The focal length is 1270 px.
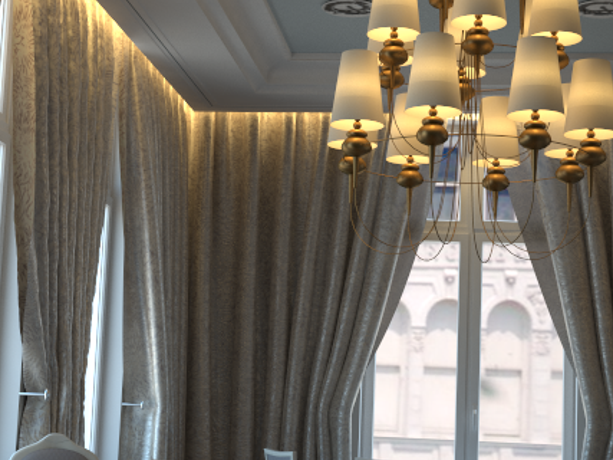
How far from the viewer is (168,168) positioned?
10512 mm

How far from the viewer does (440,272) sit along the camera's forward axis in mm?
18001

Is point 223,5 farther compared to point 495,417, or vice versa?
point 495,417

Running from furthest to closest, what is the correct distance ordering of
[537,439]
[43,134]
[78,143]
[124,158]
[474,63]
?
[537,439]
[124,158]
[78,143]
[43,134]
[474,63]

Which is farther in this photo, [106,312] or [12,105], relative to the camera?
[106,312]

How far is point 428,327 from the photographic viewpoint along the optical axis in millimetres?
17914

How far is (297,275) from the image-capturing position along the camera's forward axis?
11476mm

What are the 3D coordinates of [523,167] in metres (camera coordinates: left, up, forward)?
(-1.92, 0.55, 11.36)

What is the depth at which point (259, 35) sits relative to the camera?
9.82 m

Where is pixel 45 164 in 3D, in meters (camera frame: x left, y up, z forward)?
(1.58, 0.40, 7.67)

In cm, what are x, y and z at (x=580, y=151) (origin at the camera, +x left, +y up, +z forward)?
(-129, 37, 605)

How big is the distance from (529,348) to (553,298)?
22.1 feet

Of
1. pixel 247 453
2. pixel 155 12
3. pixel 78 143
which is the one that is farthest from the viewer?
pixel 247 453

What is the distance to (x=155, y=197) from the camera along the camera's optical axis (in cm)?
988

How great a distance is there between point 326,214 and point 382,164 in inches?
26.7

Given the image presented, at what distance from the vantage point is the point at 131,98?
979 centimetres

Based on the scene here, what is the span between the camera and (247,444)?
36.1 feet

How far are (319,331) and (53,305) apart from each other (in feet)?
12.2

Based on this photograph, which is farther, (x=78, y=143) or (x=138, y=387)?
(x=138, y=387)

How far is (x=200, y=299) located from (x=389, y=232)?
178cm

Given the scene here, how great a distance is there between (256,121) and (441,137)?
597 centimetres

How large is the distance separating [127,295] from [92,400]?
90 centimetres

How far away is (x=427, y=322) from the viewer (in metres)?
17.9
